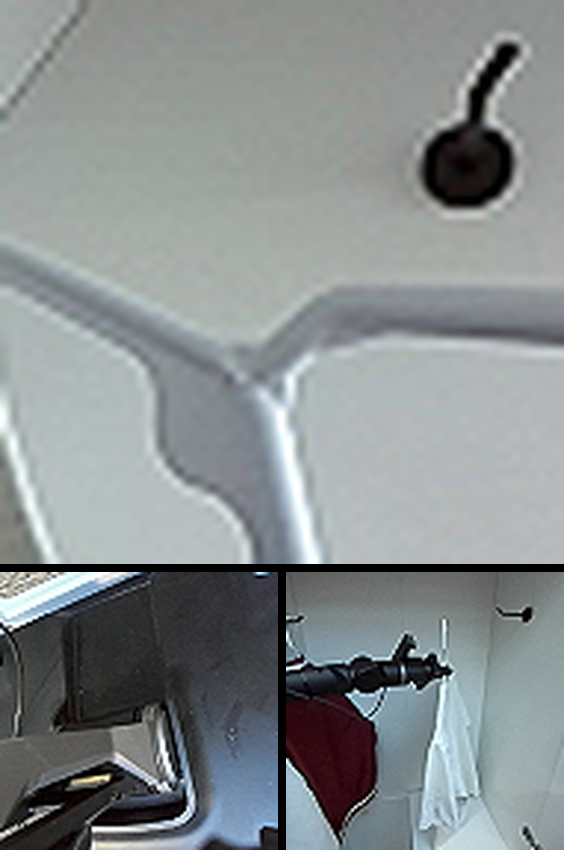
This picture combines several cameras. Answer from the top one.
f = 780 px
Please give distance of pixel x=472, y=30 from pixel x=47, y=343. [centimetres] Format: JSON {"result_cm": 28.9}
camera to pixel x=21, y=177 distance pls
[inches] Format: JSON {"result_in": 18.8}
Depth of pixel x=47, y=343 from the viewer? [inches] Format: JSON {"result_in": 17.9}
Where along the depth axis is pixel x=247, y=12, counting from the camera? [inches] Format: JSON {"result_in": 18.1}
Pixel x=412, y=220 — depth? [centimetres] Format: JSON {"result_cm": 41.4}
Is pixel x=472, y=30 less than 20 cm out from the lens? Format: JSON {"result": false}
